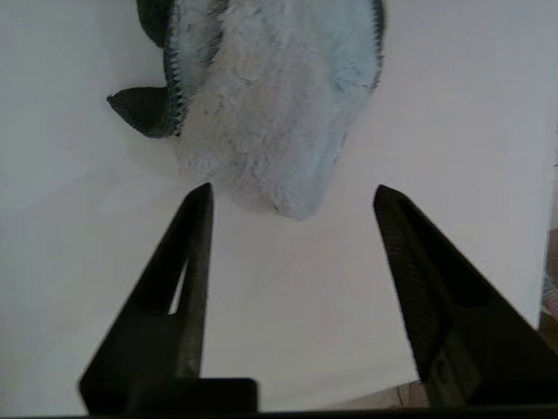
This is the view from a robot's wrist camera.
Of the point at <39, 339> and the point at <467, 119>, which has the smaller depth? Reply in plain English.
The nearer to the camera, of the point at <39, 339> and the point at <467, 119>, is the point at <39, 339>.
Of the point at <371, 262> and the point at <135, 44>, which has the smaller depth? Reply in plain English.
The nearer to the camera, of the point at <371, 262> and the point at <135, 44>, is the point at <135, 44>.
distance from camera to the point at <418, 180>? Reply in plain English.
Looking through the camera, the point at <418, 180> is about 23.2 centimeters away.
Kindly provide the distance between the point at <408, 109> and the point at <371, 262>. Reply in plain English.
The actual distance between the point at <408, 109> and the point at <371, 262> is close to 9.6 centimeters.
